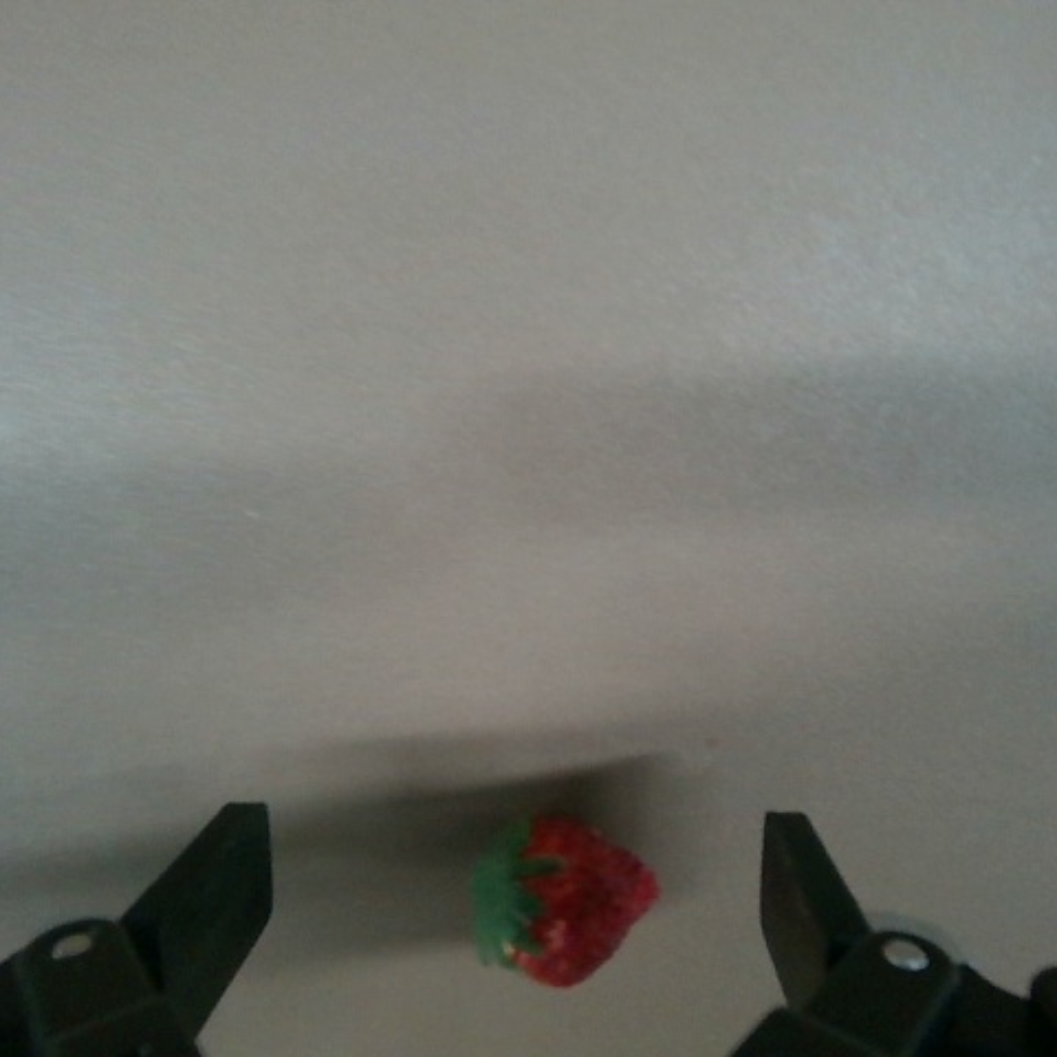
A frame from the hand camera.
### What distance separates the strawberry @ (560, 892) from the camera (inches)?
6.2 inches

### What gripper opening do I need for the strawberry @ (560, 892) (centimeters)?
3.0 centimeters

